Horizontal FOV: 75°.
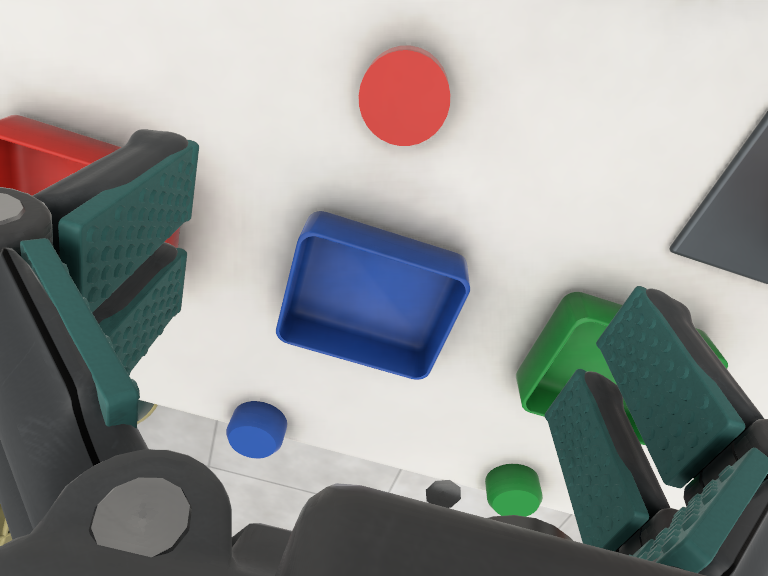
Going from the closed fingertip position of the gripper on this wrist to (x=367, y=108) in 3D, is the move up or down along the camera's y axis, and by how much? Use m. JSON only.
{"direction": "up", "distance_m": 0.097}

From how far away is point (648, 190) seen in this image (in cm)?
30.4

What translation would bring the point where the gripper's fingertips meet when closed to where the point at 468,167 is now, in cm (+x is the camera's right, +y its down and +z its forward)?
(4.8, -7.5, 16.9)

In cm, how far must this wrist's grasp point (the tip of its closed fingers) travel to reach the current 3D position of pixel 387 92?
16.3

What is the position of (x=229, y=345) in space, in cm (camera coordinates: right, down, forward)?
(-12.1, 4.5, 39.6)

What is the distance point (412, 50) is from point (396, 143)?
0.047 meters

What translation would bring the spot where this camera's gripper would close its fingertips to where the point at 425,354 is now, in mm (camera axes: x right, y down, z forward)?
(27, 46, 231)

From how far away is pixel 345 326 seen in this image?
0.372 meters

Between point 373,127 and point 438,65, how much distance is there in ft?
0.149

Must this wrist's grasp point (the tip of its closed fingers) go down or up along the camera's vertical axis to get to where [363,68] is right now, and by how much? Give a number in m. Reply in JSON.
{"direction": "up", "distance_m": 0.124}

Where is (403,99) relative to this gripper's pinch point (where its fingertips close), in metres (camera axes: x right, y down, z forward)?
(0.007, -0.101, 0.127)

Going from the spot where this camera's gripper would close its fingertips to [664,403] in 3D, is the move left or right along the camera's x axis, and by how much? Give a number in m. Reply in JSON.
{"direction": "right", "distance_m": 0.056}

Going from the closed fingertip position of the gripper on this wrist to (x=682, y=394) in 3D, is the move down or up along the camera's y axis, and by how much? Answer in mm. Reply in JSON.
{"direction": "down", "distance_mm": 19}

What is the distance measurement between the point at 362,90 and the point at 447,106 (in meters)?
0.045

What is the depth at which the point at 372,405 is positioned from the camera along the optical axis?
42.0 cm

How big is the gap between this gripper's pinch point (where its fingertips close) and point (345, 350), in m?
0.224

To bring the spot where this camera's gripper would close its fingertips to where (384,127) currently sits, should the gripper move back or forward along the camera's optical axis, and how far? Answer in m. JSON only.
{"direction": "forward", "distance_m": 0.136}

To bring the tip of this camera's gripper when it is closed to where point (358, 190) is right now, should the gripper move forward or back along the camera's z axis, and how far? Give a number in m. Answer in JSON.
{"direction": "forward", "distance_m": 0.182}

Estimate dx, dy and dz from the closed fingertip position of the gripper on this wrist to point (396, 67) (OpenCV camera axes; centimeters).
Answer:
(0.3, -11.4, 11.9)

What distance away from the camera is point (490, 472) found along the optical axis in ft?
1.485
